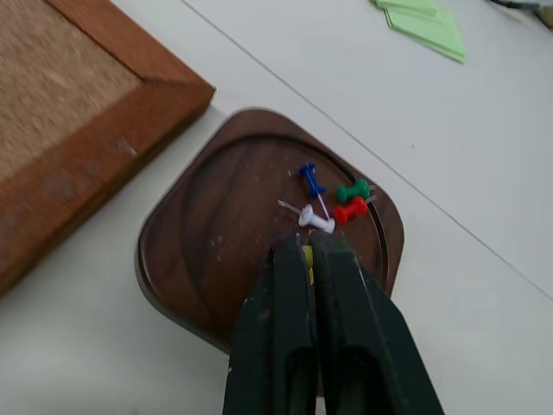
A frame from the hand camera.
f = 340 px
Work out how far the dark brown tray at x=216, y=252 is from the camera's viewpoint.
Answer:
11.3 cm
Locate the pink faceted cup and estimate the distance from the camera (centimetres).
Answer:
pink faceted cup not found
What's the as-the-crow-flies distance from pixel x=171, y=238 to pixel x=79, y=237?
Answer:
2.7 cm
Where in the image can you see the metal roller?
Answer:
no metal roller visible
